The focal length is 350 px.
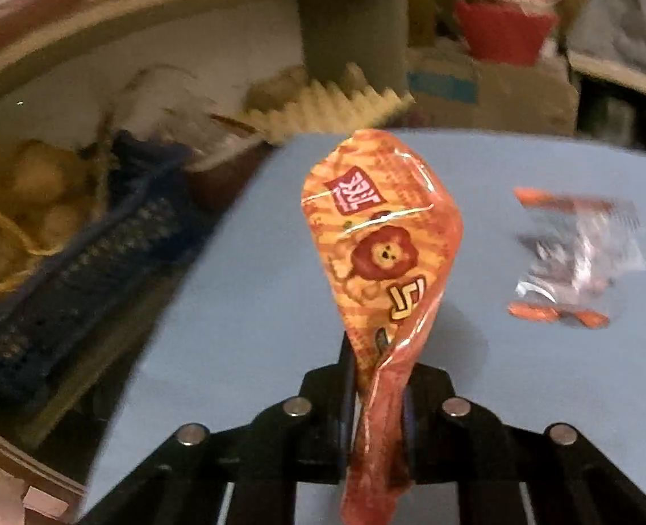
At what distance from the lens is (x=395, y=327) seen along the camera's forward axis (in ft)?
0.312

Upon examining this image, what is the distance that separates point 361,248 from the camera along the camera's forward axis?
0.331 ft

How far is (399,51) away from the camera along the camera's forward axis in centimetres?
61.1

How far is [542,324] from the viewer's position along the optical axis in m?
0.181

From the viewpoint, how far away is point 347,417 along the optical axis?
76mm

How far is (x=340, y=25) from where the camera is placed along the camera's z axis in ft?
2.116

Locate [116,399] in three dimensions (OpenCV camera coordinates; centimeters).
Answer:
(-22.8, 14.6, 30.9)

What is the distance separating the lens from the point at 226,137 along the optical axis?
1.470 ft

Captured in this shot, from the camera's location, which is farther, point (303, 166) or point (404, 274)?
point (303, 166)

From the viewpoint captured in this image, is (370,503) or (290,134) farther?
(290,134)

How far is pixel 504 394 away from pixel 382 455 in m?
0.112

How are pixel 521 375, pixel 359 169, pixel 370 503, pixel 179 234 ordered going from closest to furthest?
pixel 370 503 < pixel 359 169 < pixel 521 375 < pixel 179 234

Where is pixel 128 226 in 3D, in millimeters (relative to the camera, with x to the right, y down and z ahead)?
(-206, -35, 327)

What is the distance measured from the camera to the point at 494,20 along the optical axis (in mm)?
516

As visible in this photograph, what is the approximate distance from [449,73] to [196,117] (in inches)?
19.51

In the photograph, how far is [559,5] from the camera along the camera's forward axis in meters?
0.584

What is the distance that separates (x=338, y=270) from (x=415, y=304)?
2.5 cm

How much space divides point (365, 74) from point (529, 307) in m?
0.665

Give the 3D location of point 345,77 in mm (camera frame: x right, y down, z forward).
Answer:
(37, -382, 654)

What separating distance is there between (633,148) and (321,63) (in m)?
0.823

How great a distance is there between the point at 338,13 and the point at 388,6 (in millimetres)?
126

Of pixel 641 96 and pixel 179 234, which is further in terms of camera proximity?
pixel 641 96

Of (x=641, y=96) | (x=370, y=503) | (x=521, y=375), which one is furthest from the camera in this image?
(x=641, y=96)
